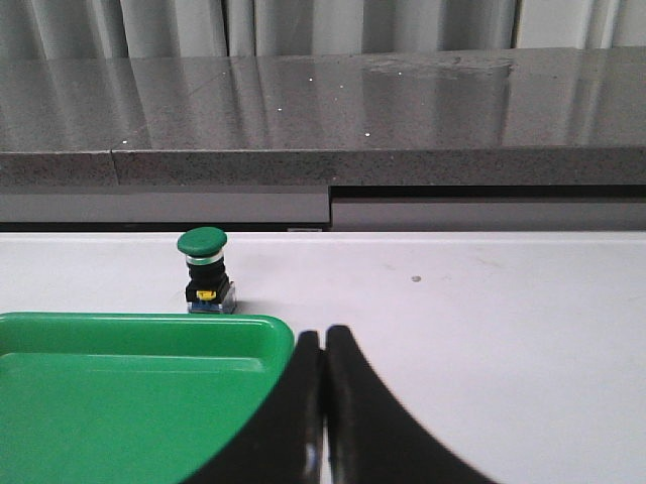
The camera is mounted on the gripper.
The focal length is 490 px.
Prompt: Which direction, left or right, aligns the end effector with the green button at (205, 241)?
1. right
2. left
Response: 2.

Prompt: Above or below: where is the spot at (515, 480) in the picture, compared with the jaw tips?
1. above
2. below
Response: 2.

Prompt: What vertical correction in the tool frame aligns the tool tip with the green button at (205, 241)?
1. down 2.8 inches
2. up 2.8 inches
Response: 1.

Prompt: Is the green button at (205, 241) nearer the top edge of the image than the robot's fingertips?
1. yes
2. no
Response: 1.

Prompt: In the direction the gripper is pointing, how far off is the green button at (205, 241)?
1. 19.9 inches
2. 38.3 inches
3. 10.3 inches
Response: 3.

